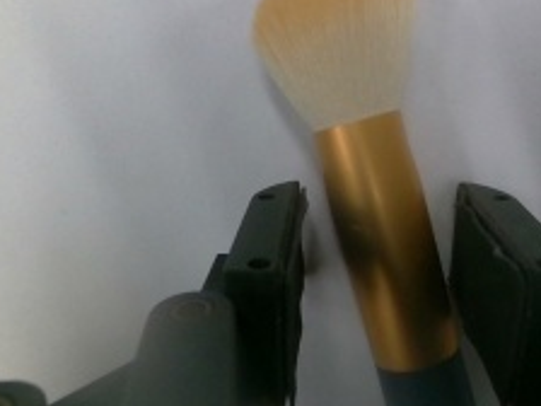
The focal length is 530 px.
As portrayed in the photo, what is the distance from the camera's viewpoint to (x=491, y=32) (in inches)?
3.88

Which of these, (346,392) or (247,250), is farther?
(346,392)

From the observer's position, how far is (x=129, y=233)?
0.386 ft

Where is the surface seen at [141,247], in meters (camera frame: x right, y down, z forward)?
(-0.027, 0.010, 0.117)

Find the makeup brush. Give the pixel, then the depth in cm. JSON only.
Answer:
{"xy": [370, 182], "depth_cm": 8.7}

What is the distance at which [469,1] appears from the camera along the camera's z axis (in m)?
0.10

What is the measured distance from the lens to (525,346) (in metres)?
0.07

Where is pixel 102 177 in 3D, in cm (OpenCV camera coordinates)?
(-3.5, -0.6, 11.7)

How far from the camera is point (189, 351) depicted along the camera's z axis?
0.203ft

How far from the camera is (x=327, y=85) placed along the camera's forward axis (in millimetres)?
86

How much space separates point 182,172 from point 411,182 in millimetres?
50

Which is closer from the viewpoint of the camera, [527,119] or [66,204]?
[527,119]

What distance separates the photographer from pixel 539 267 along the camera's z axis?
6.5 cm

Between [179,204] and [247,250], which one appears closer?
[247,250]

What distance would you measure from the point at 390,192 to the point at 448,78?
3.1 centimetres

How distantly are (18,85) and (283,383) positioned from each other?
0.09 meters

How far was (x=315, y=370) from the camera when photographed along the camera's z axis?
11.3 cm

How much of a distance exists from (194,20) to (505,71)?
0.210ft
